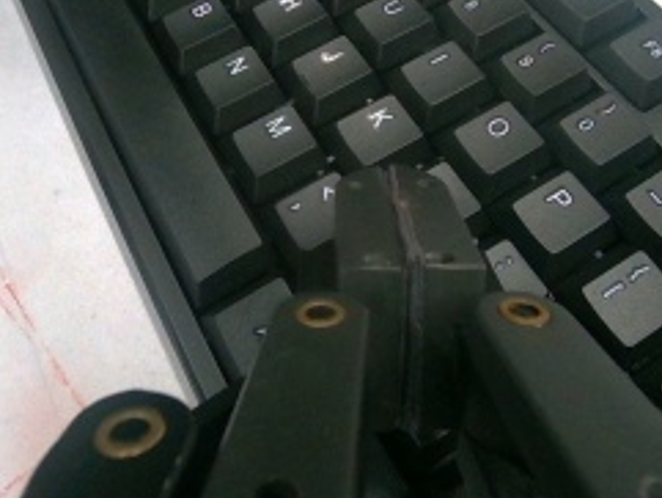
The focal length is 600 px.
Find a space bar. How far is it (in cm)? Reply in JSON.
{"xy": [210, 235], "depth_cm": 11.4}
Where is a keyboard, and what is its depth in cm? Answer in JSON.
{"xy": [314, 17], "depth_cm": 13.5}
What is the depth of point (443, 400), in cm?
7.7
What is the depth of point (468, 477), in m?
0.07
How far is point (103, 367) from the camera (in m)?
0.12
